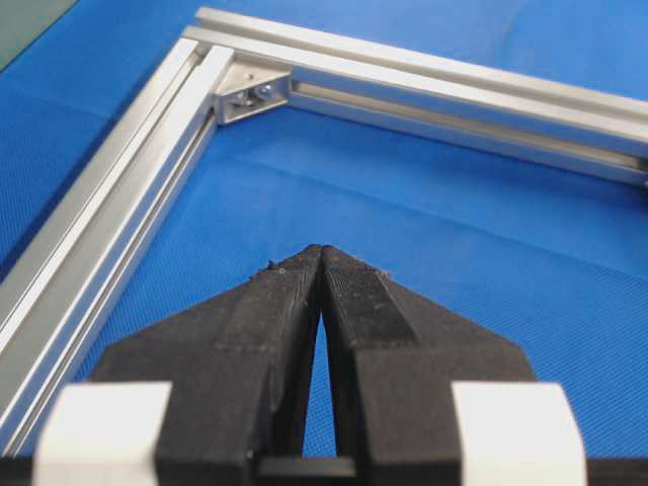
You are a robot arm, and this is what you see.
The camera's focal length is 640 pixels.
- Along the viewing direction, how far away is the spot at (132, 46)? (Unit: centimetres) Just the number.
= 36.9
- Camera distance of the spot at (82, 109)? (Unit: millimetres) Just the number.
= 332
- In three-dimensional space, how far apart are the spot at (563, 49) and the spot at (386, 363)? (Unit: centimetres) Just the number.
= 37.2
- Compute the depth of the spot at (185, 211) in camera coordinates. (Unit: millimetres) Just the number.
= 292
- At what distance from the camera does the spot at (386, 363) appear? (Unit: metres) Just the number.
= 0.073
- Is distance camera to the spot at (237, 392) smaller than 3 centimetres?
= no
